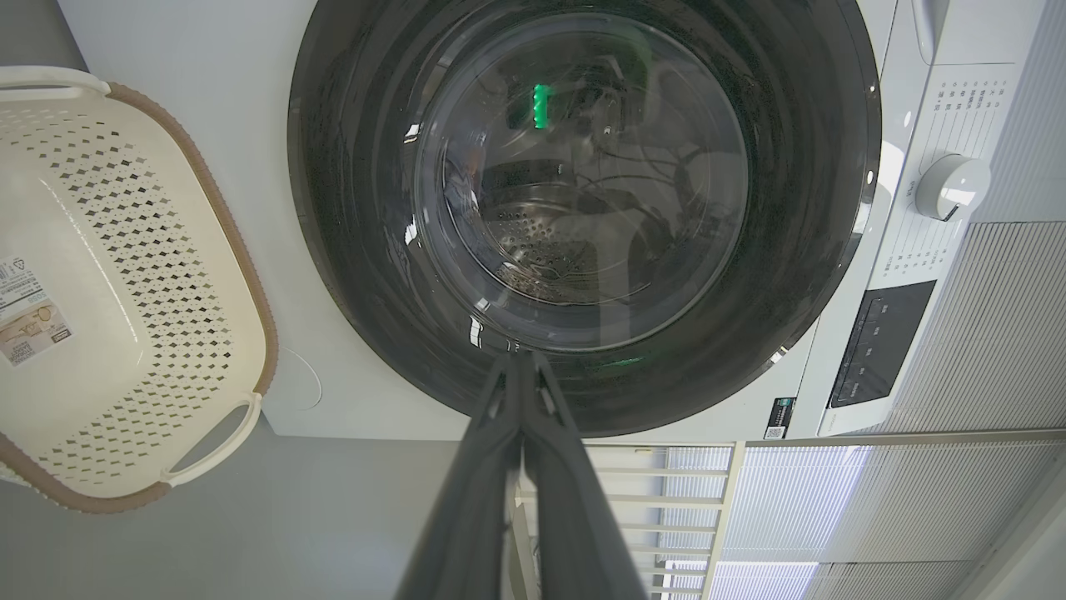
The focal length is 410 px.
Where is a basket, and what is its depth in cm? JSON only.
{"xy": [138, 340], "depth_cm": 40.1}
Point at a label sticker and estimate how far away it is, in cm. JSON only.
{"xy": [783, 402], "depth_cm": 41.5}
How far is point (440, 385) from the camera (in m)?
0.409
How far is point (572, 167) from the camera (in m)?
0.362
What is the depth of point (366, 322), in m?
0.385
